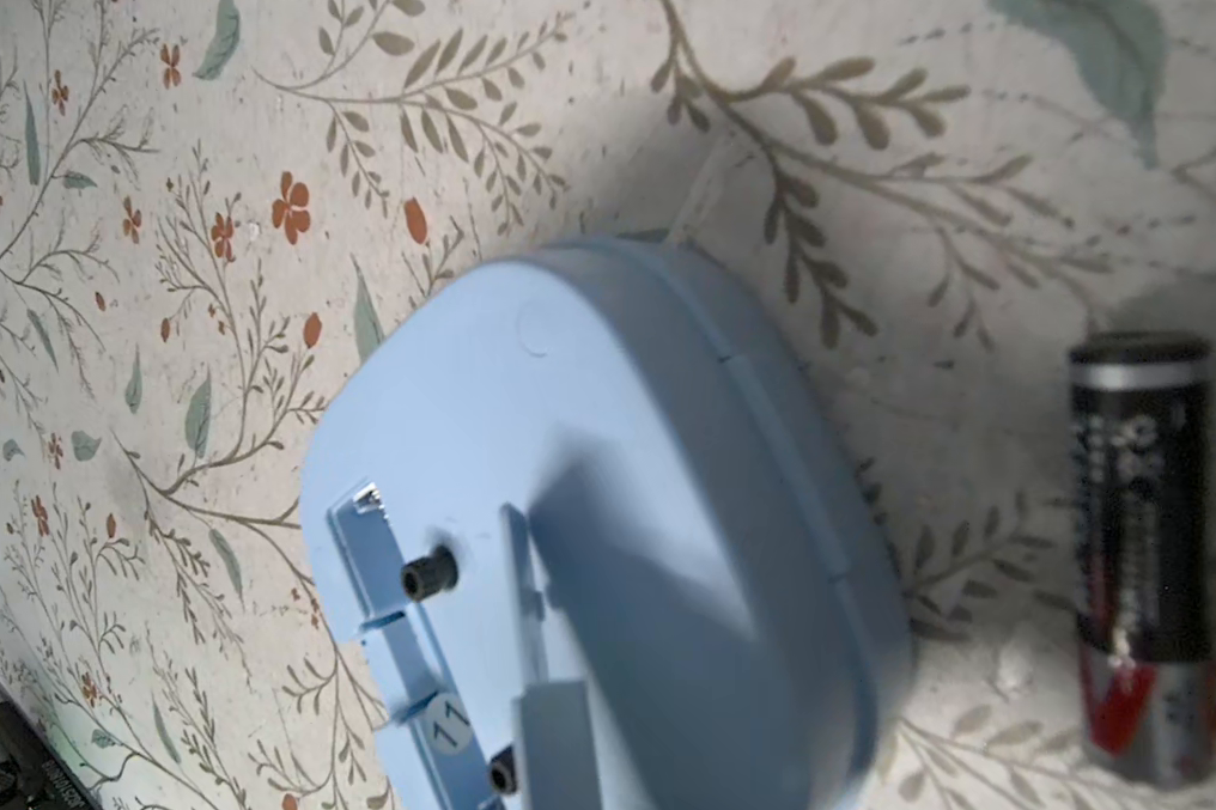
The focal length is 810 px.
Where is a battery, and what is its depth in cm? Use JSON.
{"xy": [1141, 556], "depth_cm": 8.9}
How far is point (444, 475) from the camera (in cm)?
12.3
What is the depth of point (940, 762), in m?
0.121
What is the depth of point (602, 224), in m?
0.145
